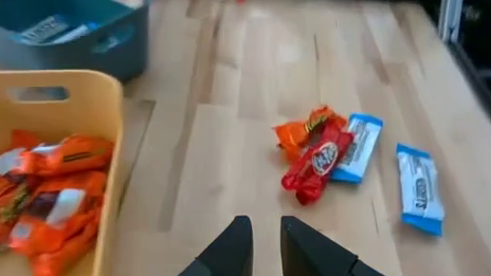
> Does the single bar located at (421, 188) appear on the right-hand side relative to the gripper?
yes
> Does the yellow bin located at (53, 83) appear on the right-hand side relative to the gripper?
no
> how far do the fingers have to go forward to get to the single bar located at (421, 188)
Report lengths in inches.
6.5 inches
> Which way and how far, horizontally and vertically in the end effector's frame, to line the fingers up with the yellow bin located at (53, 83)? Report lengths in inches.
6.0 inches left, then 1.1 inches up
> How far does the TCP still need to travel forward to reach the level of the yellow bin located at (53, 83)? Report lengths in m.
0.176 metres
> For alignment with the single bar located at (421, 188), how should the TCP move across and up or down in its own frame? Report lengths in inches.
5.6 inches right, then 2.2 inches down
